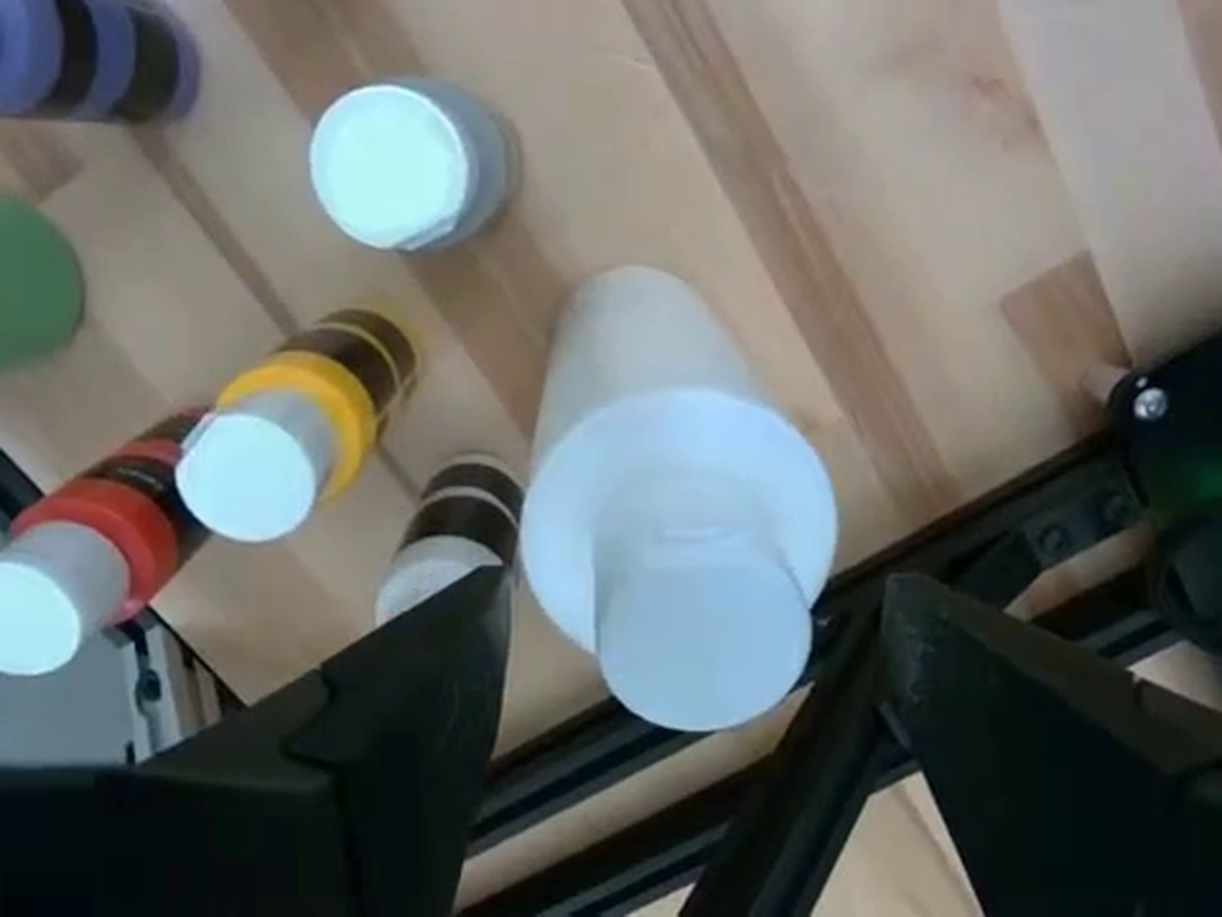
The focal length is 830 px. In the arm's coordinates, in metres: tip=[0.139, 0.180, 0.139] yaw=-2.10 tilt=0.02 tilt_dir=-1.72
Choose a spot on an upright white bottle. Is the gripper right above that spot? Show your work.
Upright white bottle: pixel (670, 520)
Spot straight below the gripper: (706, 602)
Offset right in the picture ≈ -0.004 m
Offset up in the picture ≈ 0.009 m
Picture right, in the arm's axes = (cos(yaw), sin(yaw)) = (cos(-2.10), sin(-2.10)) = (-0.505, -0.863)
Picture up, in the arm's axes = (-sin(yaw), cos(yaw)) = (0.863, -0.505)
Move = offset right × picture right + offset up × picture up = -0.004 × (-0.505, -0.863) + 0.009 × (0.863, -0.505) = (0.010, -0.001) m
New position = tip + move = (0.139, 0.180) + (0.010, -0.001) = (0.149, 0.179) m
Distance to move = √(0.010² + (-0.001)²) = 0.010 m
Lined up (within 0.02 m)? 0.010 < 0.02, so yes
